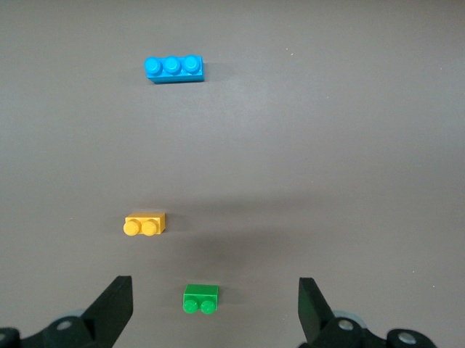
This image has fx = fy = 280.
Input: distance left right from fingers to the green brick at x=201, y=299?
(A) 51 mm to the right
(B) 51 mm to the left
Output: B
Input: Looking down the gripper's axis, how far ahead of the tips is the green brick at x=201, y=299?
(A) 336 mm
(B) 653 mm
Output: A
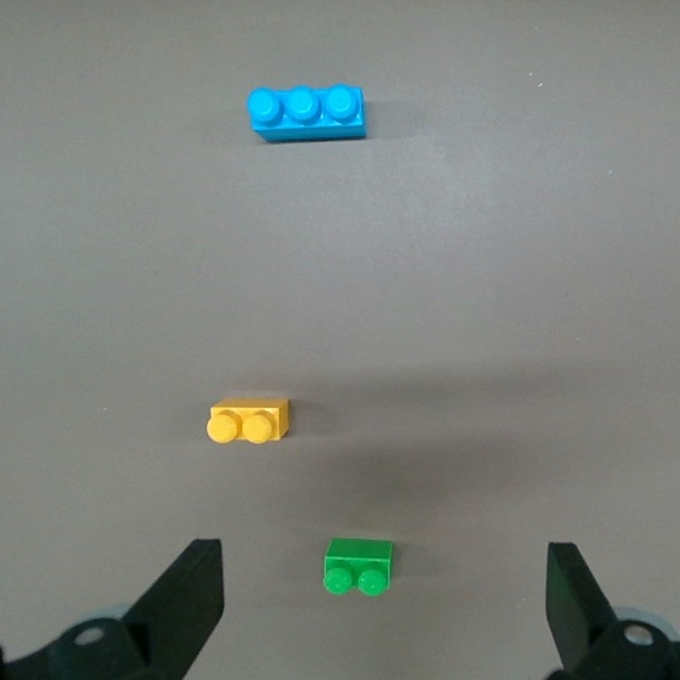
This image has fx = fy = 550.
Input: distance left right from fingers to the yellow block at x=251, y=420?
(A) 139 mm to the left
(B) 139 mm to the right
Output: A
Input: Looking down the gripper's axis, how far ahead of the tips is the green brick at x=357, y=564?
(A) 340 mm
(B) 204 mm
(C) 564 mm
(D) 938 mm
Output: A
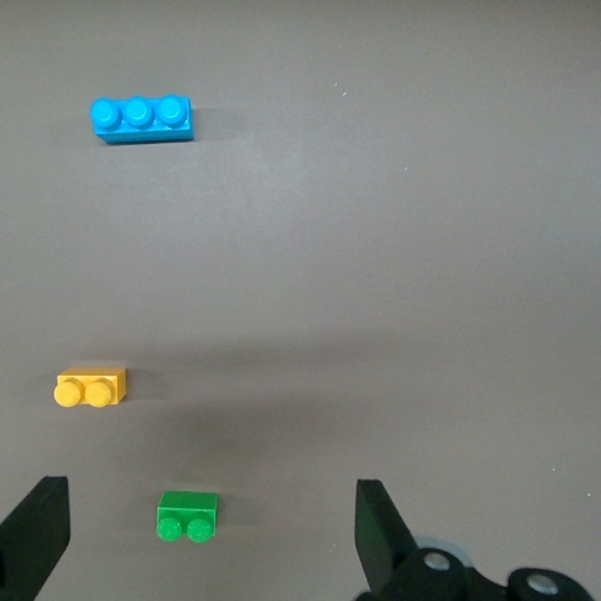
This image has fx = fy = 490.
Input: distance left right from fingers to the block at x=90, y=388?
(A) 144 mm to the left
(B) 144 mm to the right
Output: A
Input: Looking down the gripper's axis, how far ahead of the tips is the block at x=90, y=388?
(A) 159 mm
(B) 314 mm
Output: B
